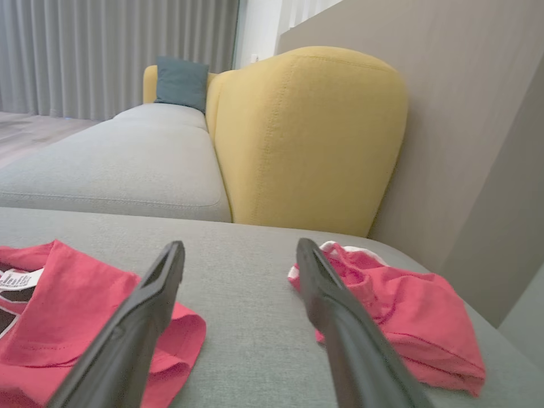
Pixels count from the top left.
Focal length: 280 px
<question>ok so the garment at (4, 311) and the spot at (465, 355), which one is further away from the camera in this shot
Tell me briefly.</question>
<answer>Farther: the spot at (465, 355)</answer>
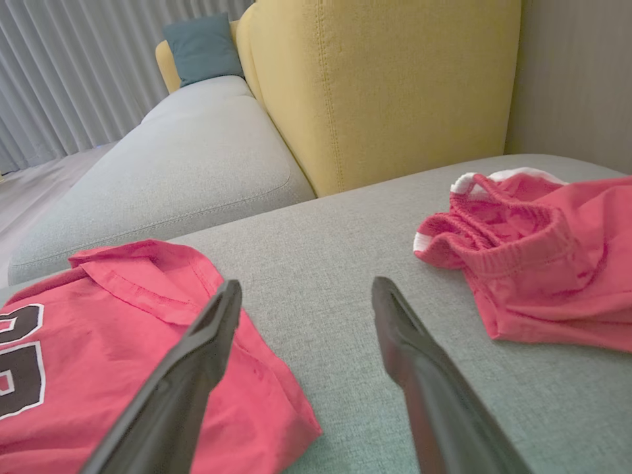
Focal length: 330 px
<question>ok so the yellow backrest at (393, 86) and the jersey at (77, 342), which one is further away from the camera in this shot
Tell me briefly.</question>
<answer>Farther: the yellow backrest</answer>
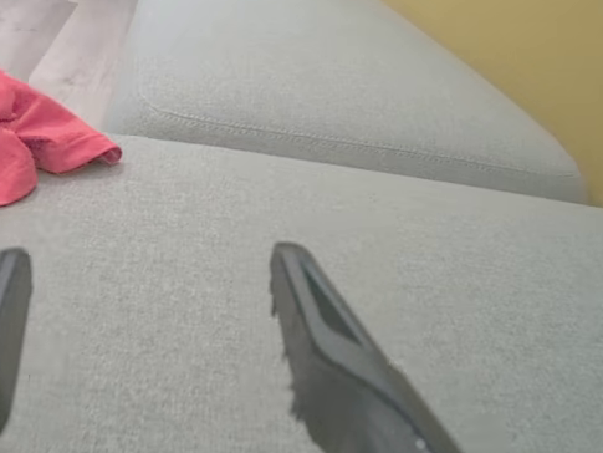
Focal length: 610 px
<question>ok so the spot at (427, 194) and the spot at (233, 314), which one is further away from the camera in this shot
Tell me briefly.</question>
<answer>Farther: the spot at (427, 194)</answer>
